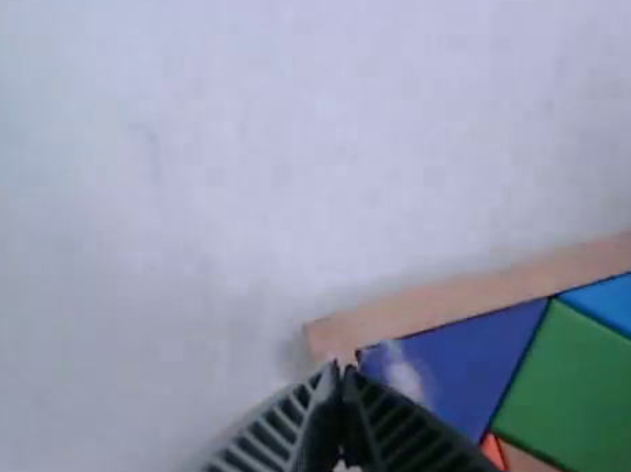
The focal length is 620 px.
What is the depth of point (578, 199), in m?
0.152
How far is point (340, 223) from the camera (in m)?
0.148
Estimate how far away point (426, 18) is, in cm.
15.5
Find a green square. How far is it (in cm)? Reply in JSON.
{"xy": [585, 400], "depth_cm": 14.0}
